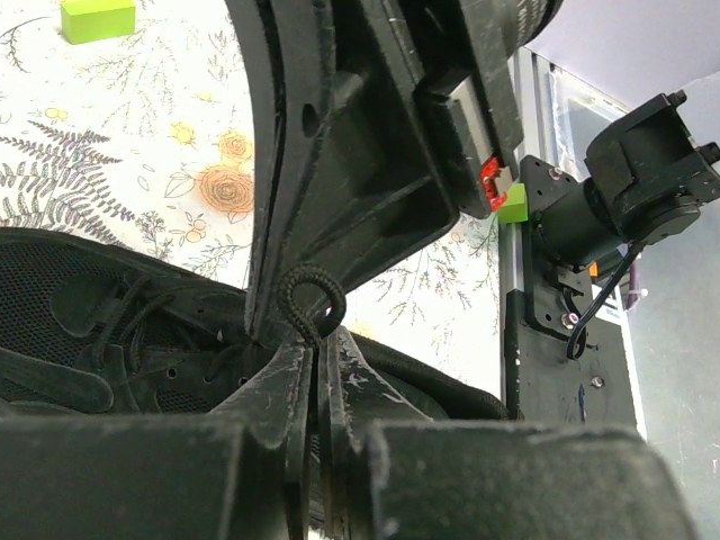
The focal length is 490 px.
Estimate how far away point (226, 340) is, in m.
0.202
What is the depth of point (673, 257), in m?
0.533
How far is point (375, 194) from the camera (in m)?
0.154
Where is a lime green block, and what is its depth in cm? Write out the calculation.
Location: (100, 21)
Opposite edges: (62, 22), (134, 22)
Size in the image = 134 - 62 = 72 px
True size ≈ 5.1 cm
Distance = focal length * true size / size in the image = 490 * 5.1 / 72 = 34.7 cm
